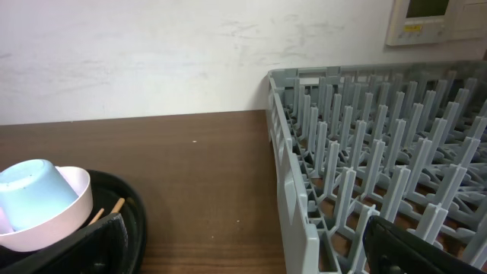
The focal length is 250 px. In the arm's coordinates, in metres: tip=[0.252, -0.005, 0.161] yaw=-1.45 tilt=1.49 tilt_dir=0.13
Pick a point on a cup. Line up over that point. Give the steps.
Cup: pixel (38, 194)
Where the gripper would land: below the image
Offset right in the image ≈ -0.244 m
Offset up in the image ≈ 0.148 m
Image right, in the arm's axes = (cos(yaw), sin(yaw)) = (cos(-1.45), sin(-1.45)) = (0.121, -0.993)
Image up, in the arm's axes = (-sin(yaw), cos(yaw)) = (0.993, 0.121)
Move = offset right × image right + offset up × image up = -0.244 × (0.121, -0.993) + 0.148 × (0.993, 0.121) = (0.117, 0.260) m
Goal = tip + move = (0.252, -0.005) + (0.117, 0.260) = (0.369, 0.255) m
Distance to move = √(0.117² + 0.260²) = 0.285 m
Lined up already (within 0.02 m)? 0.285 ≥ 0.02, so no
